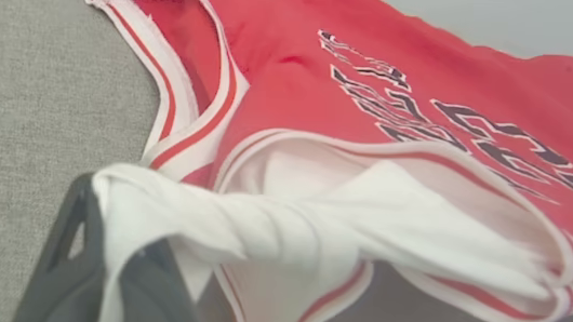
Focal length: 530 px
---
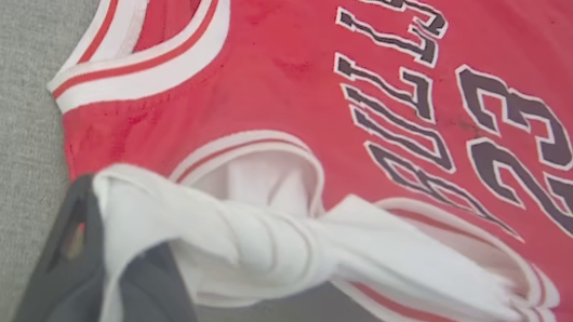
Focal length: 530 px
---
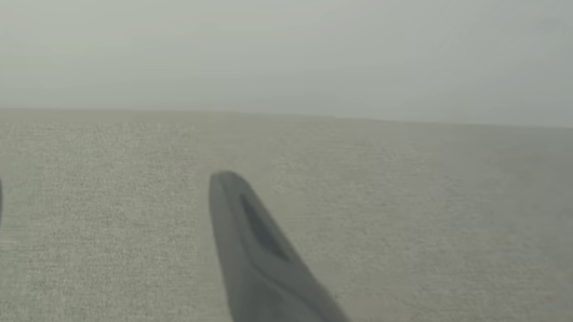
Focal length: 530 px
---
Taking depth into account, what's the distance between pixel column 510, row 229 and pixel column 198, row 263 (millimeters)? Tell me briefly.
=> ~224 mm
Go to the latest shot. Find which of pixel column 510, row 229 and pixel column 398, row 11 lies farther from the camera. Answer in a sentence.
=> Pixel column 398, row 11 is the farther one.
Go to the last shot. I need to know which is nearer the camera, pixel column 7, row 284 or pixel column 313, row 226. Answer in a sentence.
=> Pretty sure it's pixel column 7, row 284.
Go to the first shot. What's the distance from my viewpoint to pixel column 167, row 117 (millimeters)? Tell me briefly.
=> Estimated at 237 mm.
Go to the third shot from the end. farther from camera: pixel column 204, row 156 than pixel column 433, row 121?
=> Nope.
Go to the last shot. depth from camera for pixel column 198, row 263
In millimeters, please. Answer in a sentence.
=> It's 315 mm away.
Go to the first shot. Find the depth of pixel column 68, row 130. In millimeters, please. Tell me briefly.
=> Approximately 212 mm.
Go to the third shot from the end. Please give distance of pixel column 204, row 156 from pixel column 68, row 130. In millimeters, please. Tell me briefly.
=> 60 mm
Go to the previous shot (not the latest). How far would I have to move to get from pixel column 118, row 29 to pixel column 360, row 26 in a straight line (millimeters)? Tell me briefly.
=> About 141 mm.
